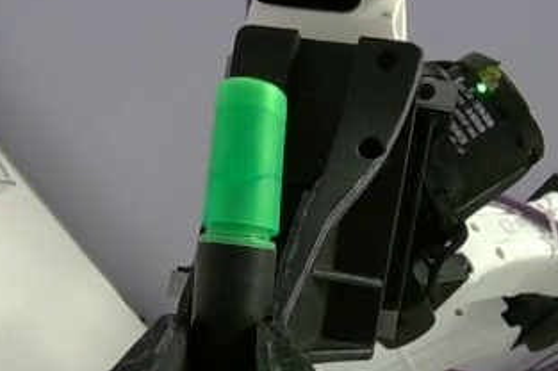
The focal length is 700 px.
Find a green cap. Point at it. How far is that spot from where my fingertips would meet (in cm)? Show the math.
Where the fingertips would meet: at (221, 330), depth ≈ 14.9 cm
Green cap: at (250, 120), depth ≈ 14.6 cm
Ahead = object depth - fingertip depth = 14.6 - 14.9 = -0.3 cm
Right of the fingertips ≈ 0.6 cm
Down from the fingertips ≈ -4.4 cm
Straight-line distance = √(ahead² + right² + down²) = √((-0.3)² + 0.6² + (-4.4)²) = 4.5 cm
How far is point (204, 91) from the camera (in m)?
0.778
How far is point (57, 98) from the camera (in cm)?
79.5
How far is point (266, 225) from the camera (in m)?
0.146
